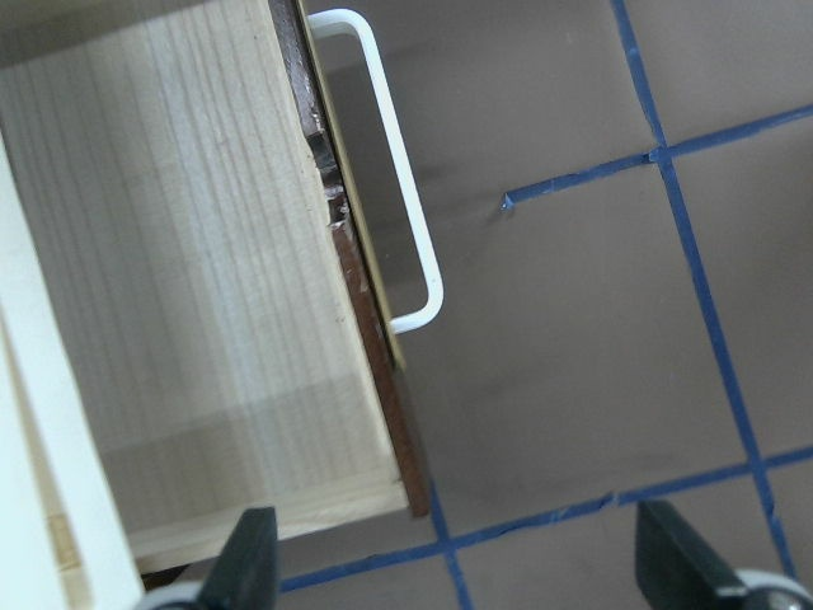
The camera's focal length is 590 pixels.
The white bar handle left of the gripper? Yes or no?
Yes.

The white bar handle — how far ahead of the fingertips along the approach axis? No need to be exact.
Approximately 6 inches.

